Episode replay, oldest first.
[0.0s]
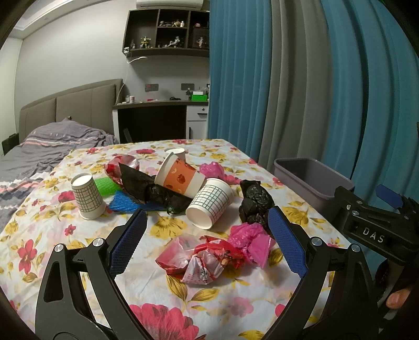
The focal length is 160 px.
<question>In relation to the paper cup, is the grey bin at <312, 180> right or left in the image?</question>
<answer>right</answer>
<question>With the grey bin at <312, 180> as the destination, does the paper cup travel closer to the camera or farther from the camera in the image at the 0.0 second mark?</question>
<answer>farther</answer>
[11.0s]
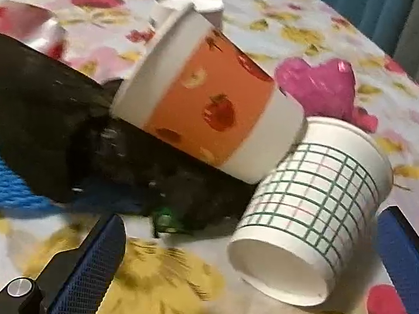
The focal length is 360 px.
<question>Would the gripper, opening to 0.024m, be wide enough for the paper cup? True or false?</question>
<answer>false</answer>
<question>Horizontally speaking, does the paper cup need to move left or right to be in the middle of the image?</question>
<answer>left</answer>
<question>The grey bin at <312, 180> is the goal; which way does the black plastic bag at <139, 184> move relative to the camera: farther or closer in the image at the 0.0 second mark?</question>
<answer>farther</answer>
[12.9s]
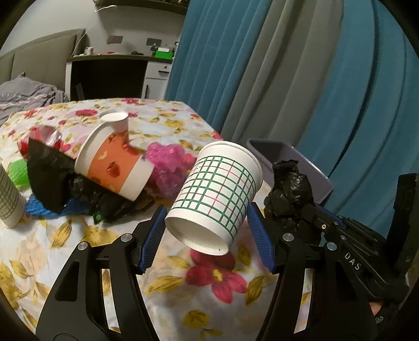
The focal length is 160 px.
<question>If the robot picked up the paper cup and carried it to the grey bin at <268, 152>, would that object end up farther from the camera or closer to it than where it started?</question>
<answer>farther</answer>
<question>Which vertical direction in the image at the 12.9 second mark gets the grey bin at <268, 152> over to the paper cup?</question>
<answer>down</answer>
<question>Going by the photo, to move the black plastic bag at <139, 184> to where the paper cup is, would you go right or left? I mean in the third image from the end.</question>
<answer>right</answer>
